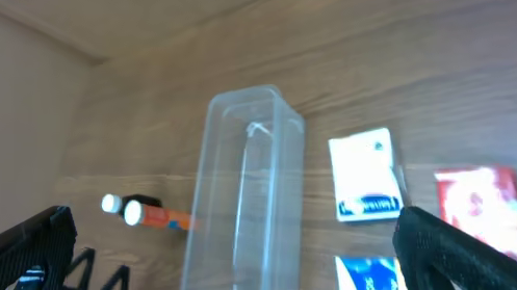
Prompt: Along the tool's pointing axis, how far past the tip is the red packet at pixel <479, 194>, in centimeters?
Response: 21.2

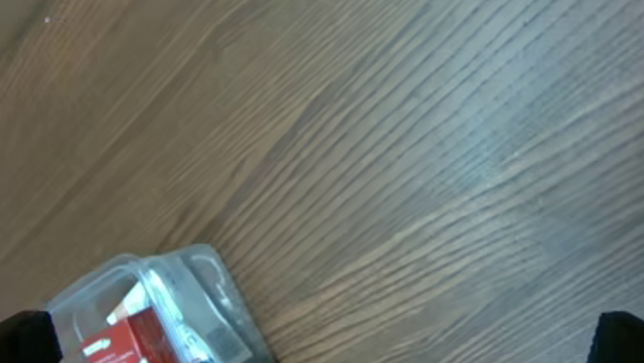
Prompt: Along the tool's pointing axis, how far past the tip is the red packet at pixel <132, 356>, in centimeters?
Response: 24.7

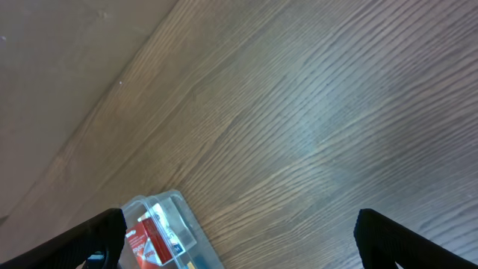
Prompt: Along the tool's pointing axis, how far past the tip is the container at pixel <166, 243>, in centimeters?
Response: 23.0

